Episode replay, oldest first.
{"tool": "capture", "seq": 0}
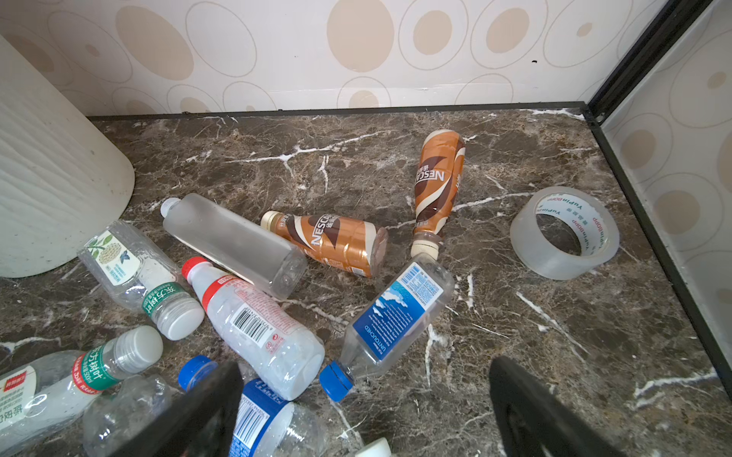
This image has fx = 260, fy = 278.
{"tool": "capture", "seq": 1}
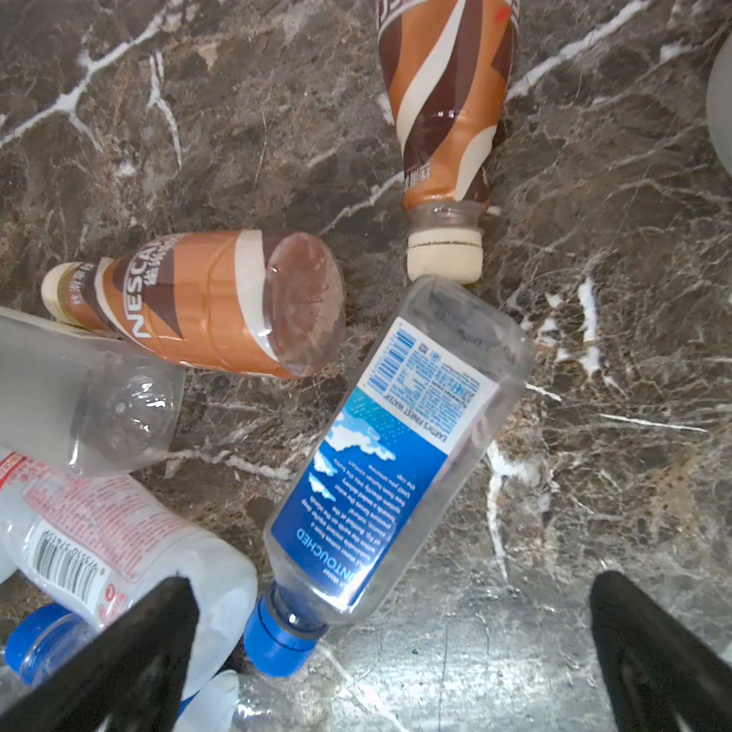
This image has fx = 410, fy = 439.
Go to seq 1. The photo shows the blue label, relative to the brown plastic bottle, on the right.
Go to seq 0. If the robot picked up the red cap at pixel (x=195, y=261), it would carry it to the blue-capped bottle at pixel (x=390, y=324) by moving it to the right in the frame.
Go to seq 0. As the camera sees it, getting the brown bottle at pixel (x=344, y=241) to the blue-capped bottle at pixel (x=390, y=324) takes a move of 4.6 cm to the right, 7.2 cm down and 3.6 cm back.
